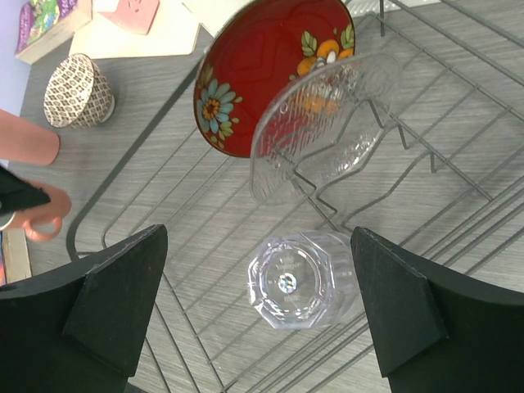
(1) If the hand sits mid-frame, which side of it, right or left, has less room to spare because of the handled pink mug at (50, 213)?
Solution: left
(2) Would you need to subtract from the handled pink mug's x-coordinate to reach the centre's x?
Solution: no
